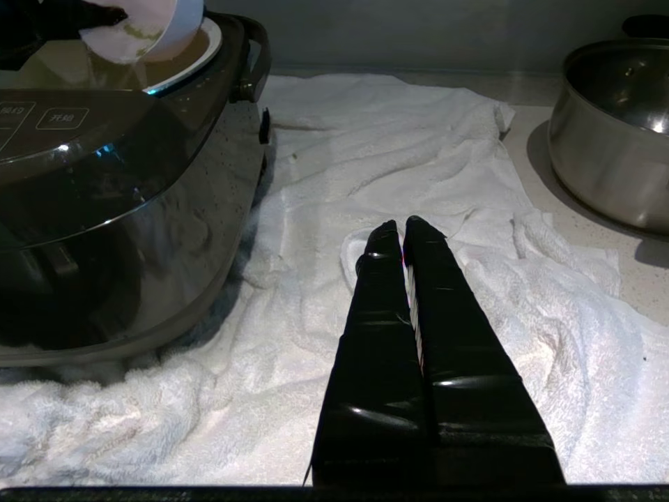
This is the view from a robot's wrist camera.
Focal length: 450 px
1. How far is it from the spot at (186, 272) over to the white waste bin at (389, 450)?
I can't tell, because I don't see any white waste bin.
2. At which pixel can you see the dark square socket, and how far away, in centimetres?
I can't spot any dark square socket.
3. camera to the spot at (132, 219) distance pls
24.6 cm
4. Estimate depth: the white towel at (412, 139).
52.6 cm
